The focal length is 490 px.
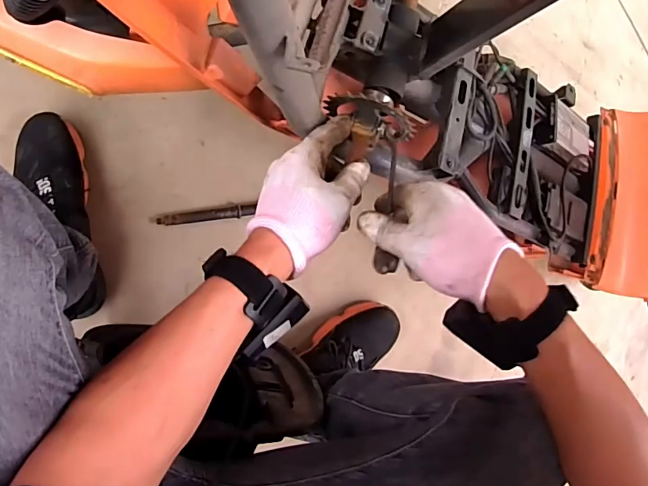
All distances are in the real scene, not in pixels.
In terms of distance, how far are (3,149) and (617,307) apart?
1.202 m

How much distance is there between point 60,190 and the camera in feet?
1.606

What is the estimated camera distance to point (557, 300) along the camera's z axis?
0.296 metres

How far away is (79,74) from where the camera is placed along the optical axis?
0.335 m

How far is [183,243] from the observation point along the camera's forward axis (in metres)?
0.615

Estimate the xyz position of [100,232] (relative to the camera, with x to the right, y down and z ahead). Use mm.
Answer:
(-288, -9, 579)

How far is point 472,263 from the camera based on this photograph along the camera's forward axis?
11.79 inches

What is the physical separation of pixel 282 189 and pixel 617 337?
996mm

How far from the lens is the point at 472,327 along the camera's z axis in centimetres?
35.1

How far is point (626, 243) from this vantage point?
54.9 centimetres

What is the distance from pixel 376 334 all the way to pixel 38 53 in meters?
0.555

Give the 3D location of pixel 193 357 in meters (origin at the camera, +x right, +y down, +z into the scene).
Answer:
(-0.084, 0.076, 0.302)

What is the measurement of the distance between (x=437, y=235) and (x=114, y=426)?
0.238 metres

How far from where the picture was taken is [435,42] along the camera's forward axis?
0.393 meters

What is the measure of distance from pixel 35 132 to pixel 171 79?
0.254 meters

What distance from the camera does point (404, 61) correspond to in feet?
1.357

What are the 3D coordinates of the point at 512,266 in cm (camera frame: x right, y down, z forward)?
(12.2, 1.7, 29.8)
